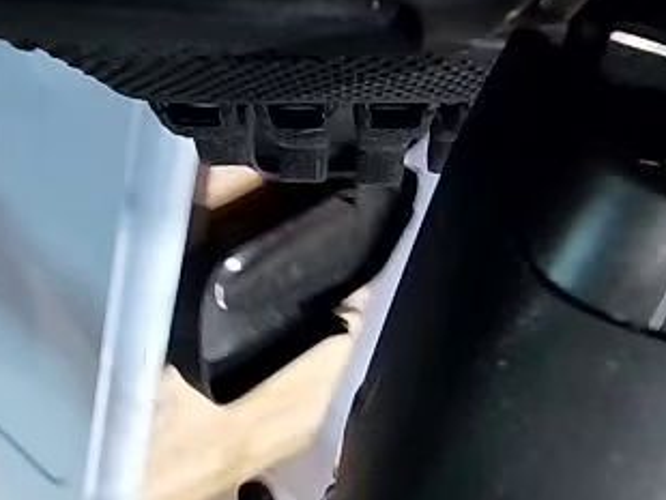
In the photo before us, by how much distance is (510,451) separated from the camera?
66mm

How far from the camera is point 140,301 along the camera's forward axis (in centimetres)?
37.4

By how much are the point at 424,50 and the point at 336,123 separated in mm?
67

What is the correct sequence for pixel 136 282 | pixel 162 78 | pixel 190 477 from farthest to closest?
pixel 190 477 → pixel 136 282 → pixel 162 78

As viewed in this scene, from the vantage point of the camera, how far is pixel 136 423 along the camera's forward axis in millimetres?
399

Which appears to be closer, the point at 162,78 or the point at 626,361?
the point at 626,361

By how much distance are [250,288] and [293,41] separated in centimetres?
40.1

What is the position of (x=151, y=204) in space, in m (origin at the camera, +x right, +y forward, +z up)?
(-0.098, 0.356, 0.025)

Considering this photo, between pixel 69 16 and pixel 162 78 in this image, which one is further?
pixel 162 78

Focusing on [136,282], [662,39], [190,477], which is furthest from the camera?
[190,477]

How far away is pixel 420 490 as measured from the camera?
0.232 feet

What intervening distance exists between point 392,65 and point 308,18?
3.2 cm

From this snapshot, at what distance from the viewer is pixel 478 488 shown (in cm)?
6.8

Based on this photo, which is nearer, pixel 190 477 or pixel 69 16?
pixel 69 16

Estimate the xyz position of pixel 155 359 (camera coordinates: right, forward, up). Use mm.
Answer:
(-102, 385, -63)

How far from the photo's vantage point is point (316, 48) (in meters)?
0.064

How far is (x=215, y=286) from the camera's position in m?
0.439

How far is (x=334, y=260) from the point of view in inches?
20.83

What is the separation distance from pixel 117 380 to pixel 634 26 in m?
0.399

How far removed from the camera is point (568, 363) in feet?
0.197

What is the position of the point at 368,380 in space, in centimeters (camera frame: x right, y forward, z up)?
(0.4, 7.9, -1.6)

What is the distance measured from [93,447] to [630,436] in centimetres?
43.5

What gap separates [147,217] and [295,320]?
7.50 inches
